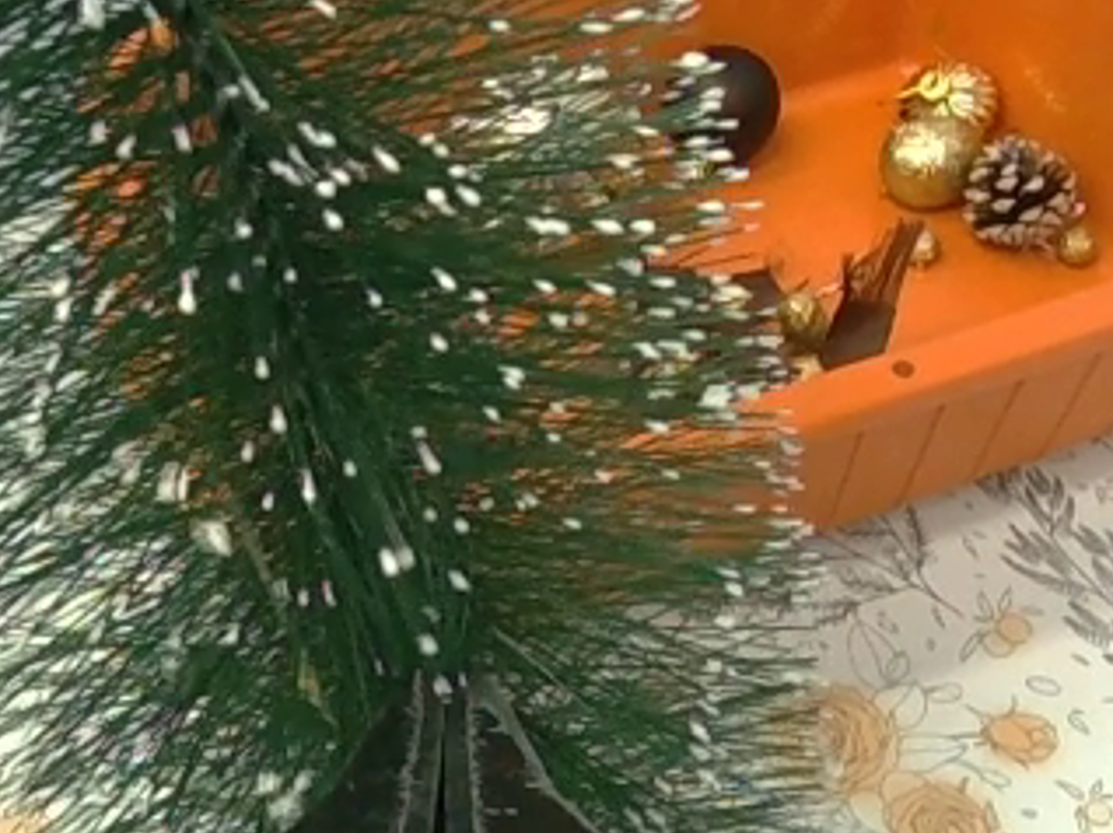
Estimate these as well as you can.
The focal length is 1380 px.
Moving the tree and the gold fluted ornament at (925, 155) only sideways so that one eclipses the other as seen from the camera, which does the eclipsing, the tree or the gold fluted ornament?
a: the gold fluted ornament
b: the tree
b
Someone faces the lens and wants the dark ball. Starting from the gold fluted ornament, which way should they reach, their left or right?
a: left
b: right
b
When the wrist drifts right in the image from above the gold fluted ornament, is it going toward or away from the tree?
a: toward
b: away from
b
If they were matching objects, which would take up more pixels in this wrist-camera shot, the tree or the pine cone?
a: the pine cone
b: the tree
b
If the image were flipped top-to-bottom, would the pine cone lie to the left or right of the tree?
a: left
b: right
b
To help a person at the camera spot the pine cone, should I tell them it's left or right of the dark ball?
a: left
b: right
b
